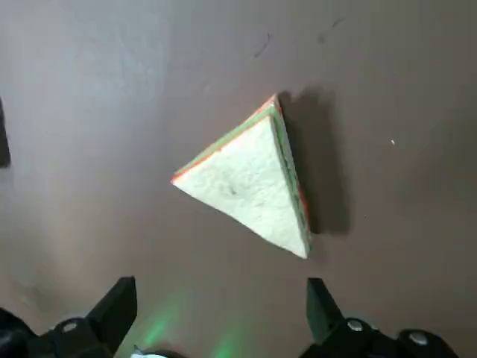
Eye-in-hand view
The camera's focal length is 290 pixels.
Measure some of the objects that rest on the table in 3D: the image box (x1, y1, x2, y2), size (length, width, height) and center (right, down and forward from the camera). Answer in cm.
- white triangular sandwich: [171, 95, 312, 258]; [13.0, 10.8, 5.0]; [2.8, 1.0, 26.8] cm

